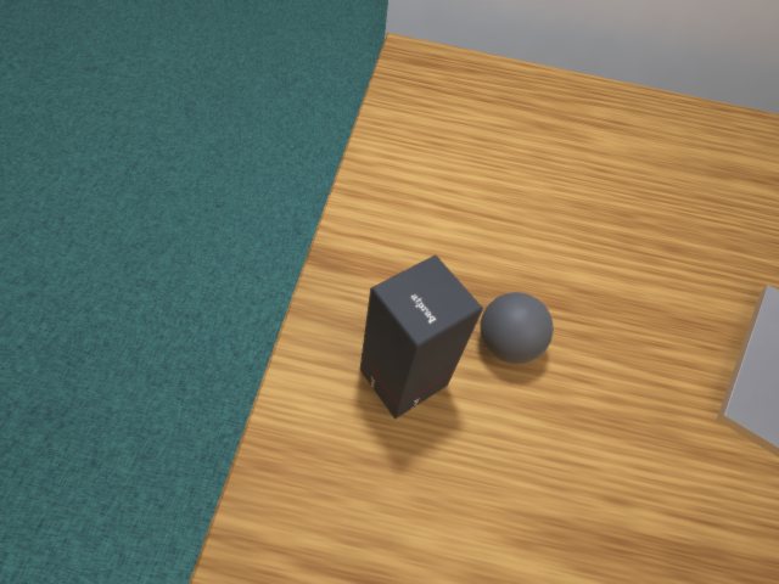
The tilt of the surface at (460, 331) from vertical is 0°.
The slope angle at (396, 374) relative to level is 90°.
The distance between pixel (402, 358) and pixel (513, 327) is 8.1 centimetres.
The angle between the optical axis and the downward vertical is 34°.
